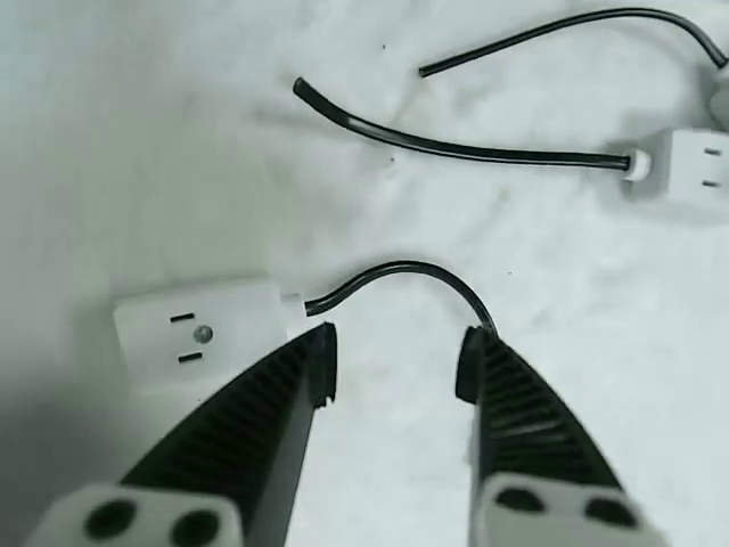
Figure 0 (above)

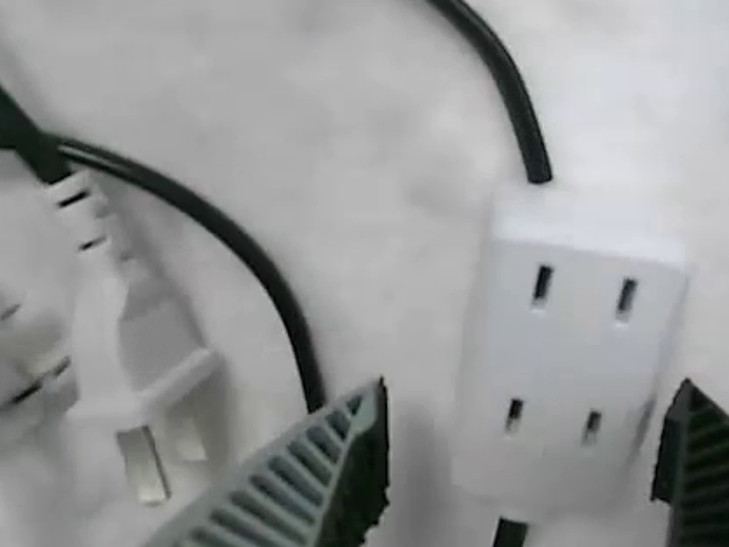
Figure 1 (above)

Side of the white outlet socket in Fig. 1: right.
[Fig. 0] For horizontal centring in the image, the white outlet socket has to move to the right.
